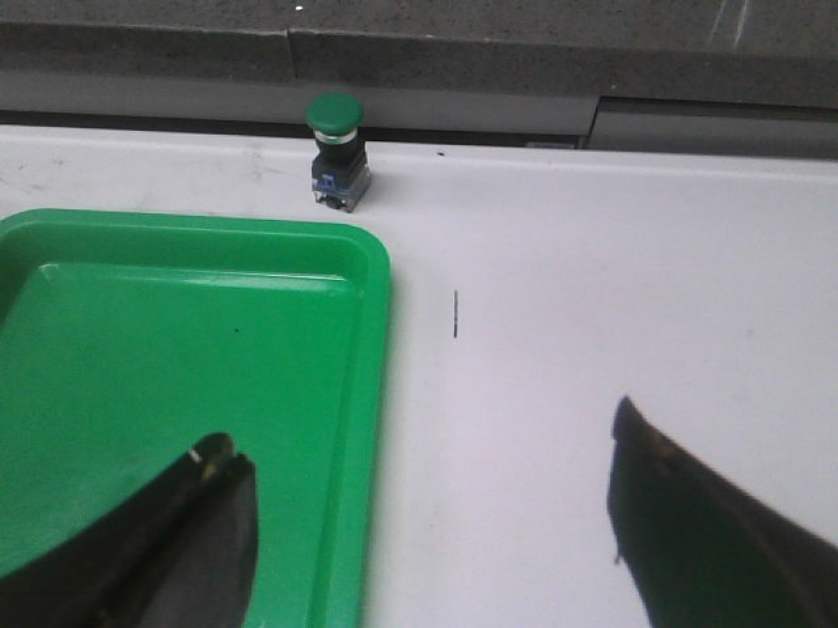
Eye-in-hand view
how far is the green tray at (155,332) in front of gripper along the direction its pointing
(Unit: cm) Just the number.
26.6

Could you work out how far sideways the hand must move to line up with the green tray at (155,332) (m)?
left: 0.165

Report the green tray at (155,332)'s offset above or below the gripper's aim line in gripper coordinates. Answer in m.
down: 0.088

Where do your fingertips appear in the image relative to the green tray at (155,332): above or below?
below

